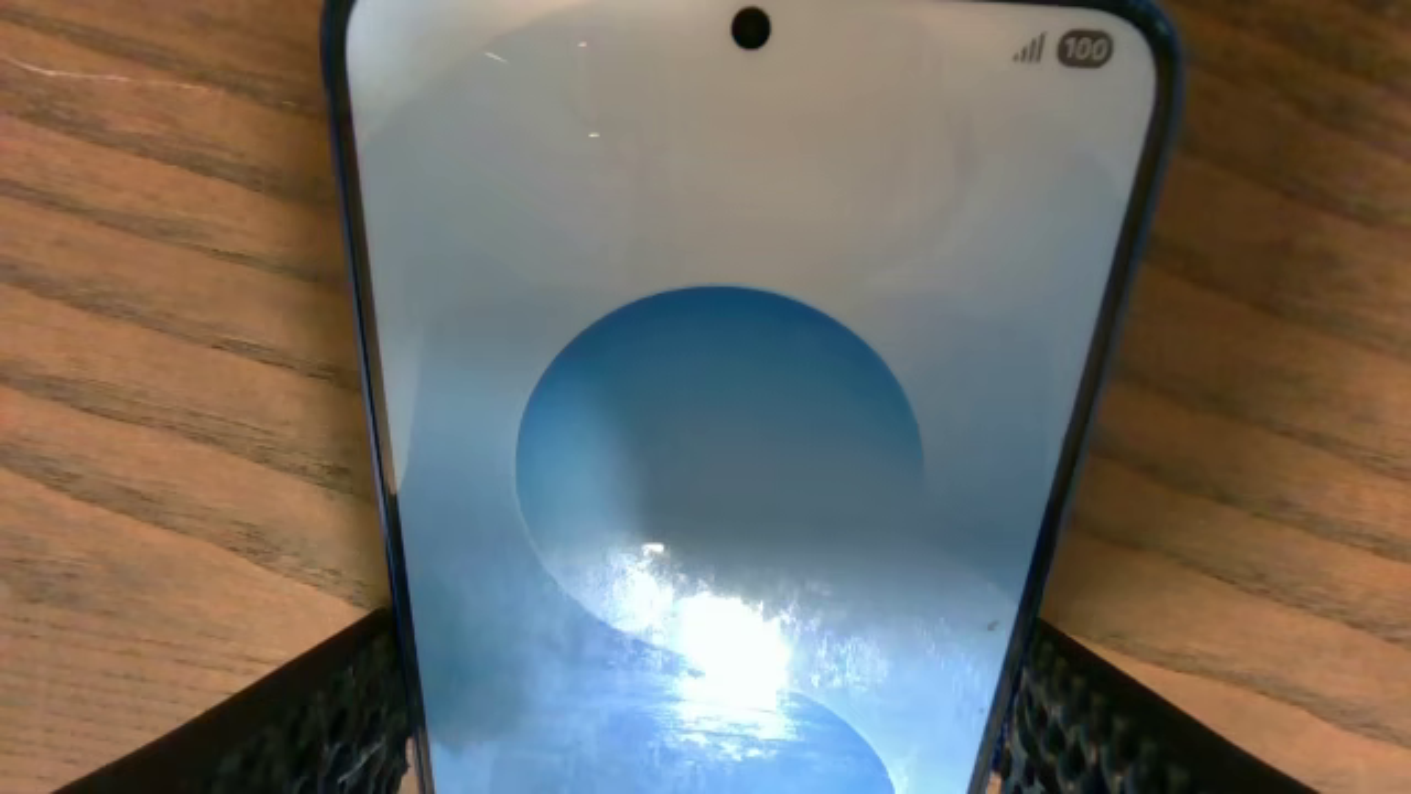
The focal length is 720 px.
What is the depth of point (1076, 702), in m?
0.074
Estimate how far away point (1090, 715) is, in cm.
7.2
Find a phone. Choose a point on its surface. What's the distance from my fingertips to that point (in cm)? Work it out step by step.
Where the fingertips would meet: at (703, 651), depth ≈ 9.5 cm
Phone: at (746, 228), depth ≈ 6.8 cm
Ahead = object depth - fingertip depth = 6.8 - 9.5 = -2.7 cm
Right of the fingertips ≈ 0.4 cm
Down from the fingertips ≈ -5.0 cm
Total distance = √(ahead² + right² + down²) = √((-2.7)² + 0.4² + (-5.0)²) = 5.7 cm
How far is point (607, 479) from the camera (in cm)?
7.7
